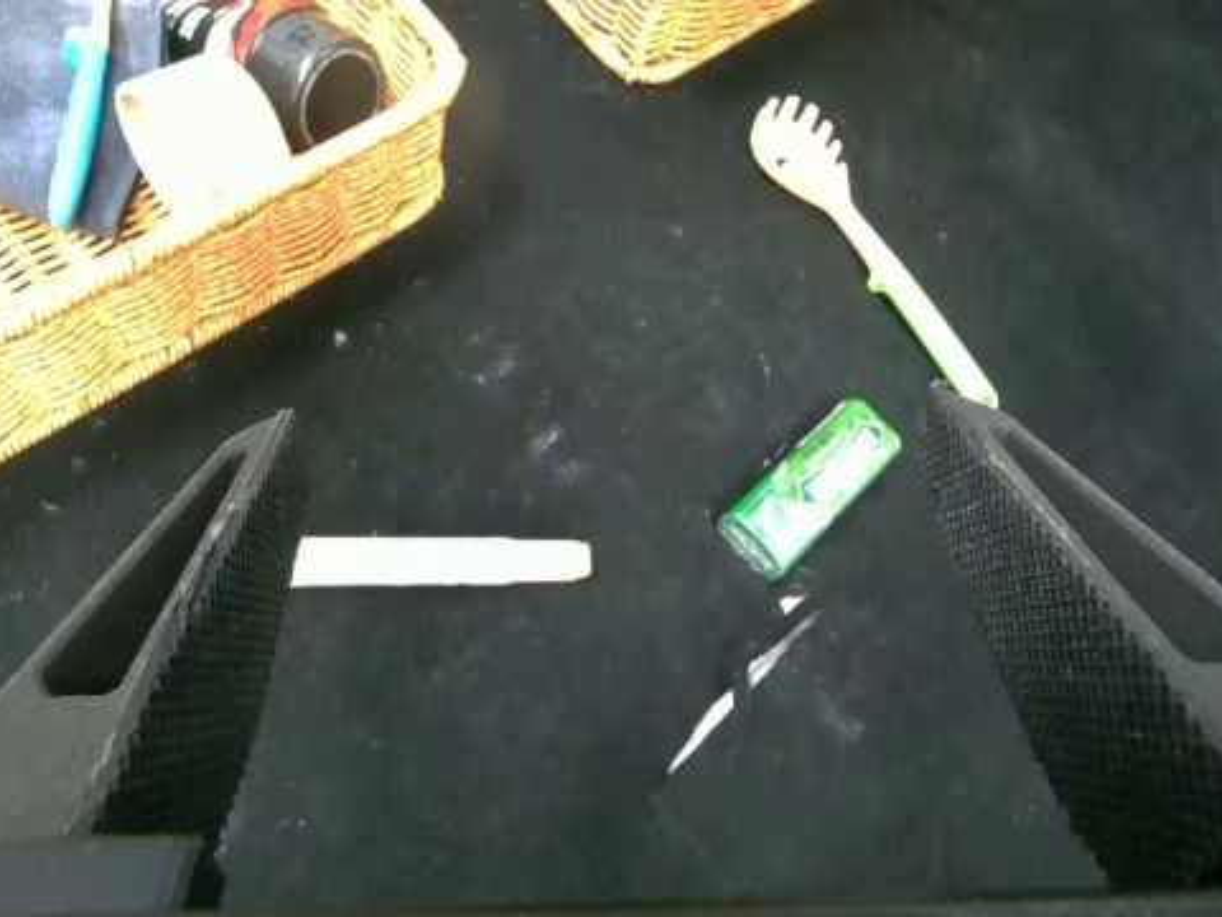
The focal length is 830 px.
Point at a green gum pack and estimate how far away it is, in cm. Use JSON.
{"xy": [810, 482], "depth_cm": 31.8}
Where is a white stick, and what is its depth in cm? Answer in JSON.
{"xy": [439, 564], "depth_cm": 28.6}
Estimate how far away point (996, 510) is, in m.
0.098
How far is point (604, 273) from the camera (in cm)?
35.7
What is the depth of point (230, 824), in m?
0.254
